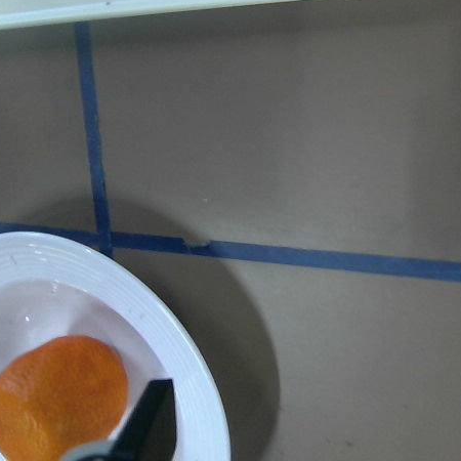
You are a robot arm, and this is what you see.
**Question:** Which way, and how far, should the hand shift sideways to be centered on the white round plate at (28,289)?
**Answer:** 0.166 m to the left.

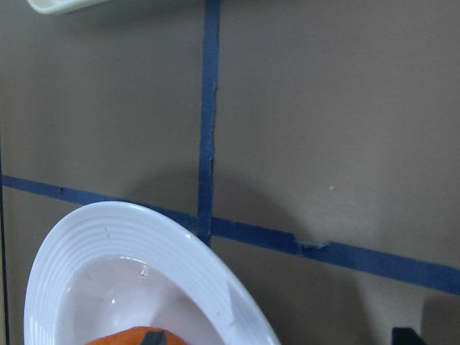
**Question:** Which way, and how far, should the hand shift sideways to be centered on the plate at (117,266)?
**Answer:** 0.084 m to the left.

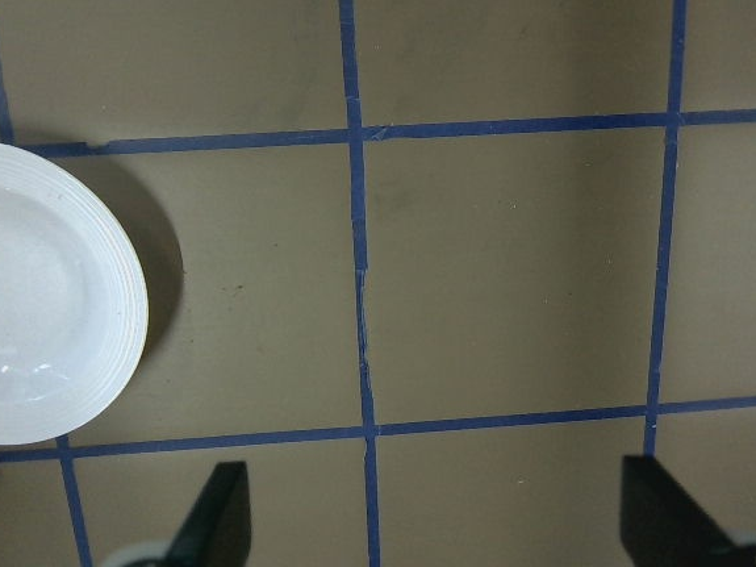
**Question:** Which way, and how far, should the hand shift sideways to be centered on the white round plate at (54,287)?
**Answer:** 0.259 m to the left.

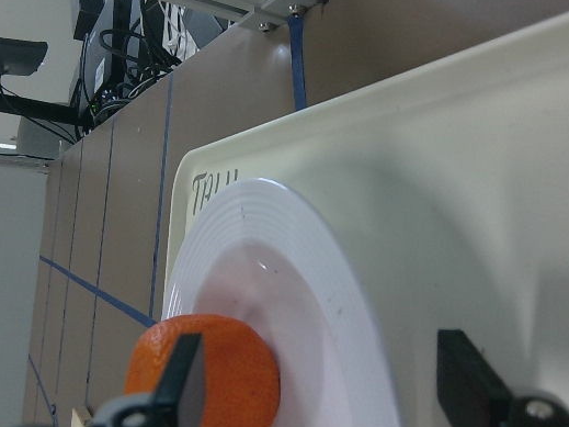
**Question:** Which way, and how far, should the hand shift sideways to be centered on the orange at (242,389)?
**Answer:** 0.031 m to the left.

